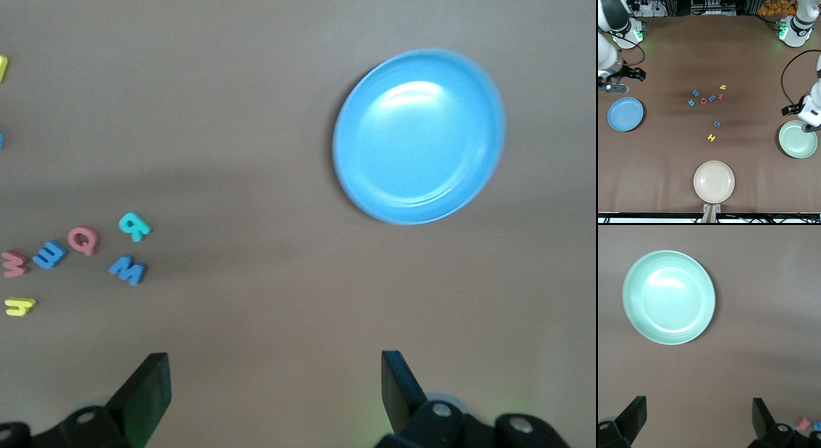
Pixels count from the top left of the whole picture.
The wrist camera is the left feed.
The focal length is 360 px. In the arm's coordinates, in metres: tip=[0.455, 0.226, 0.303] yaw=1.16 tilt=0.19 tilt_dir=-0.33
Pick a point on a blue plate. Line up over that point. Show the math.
Blue plate: pixel (419, 135)
Spot straight below the gripper: (284, 199)
Gap right in the picture ≈ 0.164 m
Gap up in the picture ≈ 0.078 m
Picture right, in the arm's axes = (cos(yaw), sin(yaw)) = (cos(1.16), sin(1.16)) = (0.399, 0.917)
Picture up, in the arm's axes = (-sin(yaw), cos(yaw)) = (-0.917, 0.399)
Move = gap right × picture right + gap up × picture up = 0.164 × (0.399, 0.917) + 0.078 × (-0.917, 0.399) = (-0.006, 0.182) m
New position = tip + move = (0.455, 0.226) + (-0.006, 0.182) = (0.449, 0.408) m
Length of the move = √((-0.006)² + 0.182²) = 0.182 m
Lined up before moving (within 0.02 m)? 0.182 ≥ 0.02, so no
